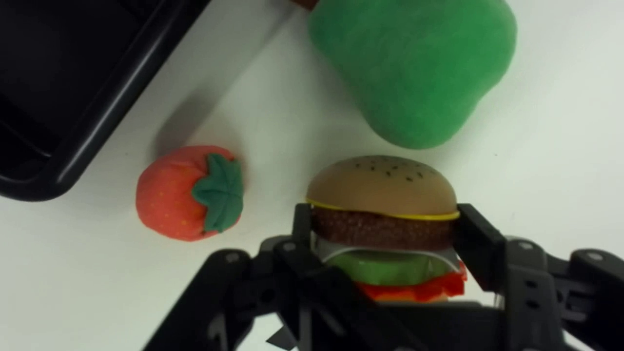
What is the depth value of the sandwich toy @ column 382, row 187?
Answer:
Its depth is about 5 inches.
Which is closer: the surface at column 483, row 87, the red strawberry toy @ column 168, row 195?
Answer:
The surface at column 483, row 87 is closest.
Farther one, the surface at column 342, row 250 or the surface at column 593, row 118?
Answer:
The farther one is the surface at column 593, row 118.
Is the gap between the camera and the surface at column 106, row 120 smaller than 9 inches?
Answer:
yes
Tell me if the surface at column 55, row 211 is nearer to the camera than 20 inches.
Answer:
yes
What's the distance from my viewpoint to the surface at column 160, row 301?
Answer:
Roughly 9 inches from the viewpoint.
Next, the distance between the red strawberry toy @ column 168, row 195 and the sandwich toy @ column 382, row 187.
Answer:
Approximately 4 inches.
